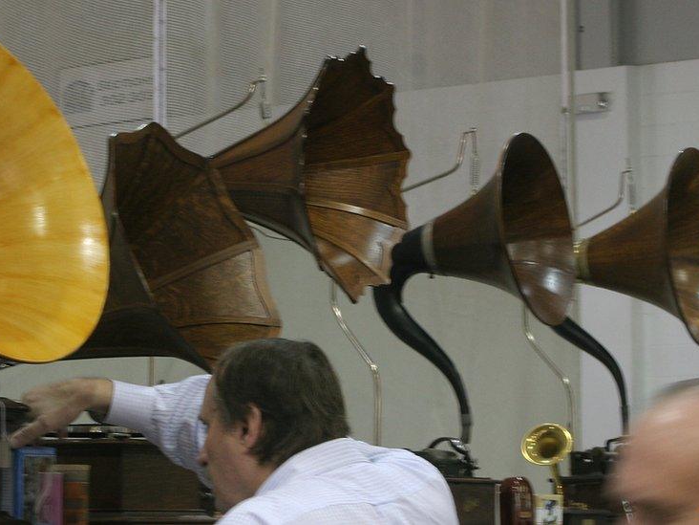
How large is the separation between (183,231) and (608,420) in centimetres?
654

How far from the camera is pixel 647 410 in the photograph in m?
1.70

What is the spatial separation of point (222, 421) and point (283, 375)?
0.34 ft

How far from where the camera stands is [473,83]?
32.9 ft

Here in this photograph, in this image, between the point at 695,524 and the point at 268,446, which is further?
the point at 268,446

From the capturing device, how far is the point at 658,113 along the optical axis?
12.0 meters

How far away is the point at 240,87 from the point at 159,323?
2.82 meters

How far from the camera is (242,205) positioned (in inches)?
216

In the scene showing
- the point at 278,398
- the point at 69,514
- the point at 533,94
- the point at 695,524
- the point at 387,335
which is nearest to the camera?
the point at 695,524

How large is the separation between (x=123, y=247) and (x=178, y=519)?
48 cm

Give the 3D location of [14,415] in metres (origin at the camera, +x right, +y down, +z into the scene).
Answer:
(-0.50, 0.23, 3.64)

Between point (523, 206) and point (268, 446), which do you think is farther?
point (523, 206)

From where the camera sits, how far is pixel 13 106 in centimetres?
389

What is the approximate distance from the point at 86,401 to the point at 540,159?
3.98 m

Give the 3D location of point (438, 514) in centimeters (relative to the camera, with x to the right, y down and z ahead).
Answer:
(10, 29, 287)

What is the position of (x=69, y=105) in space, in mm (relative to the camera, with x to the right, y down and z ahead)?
(-672, -376, 5899)

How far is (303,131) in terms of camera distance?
203 inches

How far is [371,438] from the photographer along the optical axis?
864cm

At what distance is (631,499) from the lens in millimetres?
1596

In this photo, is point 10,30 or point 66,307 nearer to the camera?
point 66,307

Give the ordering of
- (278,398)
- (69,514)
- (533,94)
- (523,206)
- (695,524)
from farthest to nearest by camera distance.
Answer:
1. (533,94)
2. (523,206)
3. (69,514)
4. (278,398)
5. (695,524)

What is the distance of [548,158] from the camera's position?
7.61 m

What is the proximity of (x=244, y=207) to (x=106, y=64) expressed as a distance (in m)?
0.78
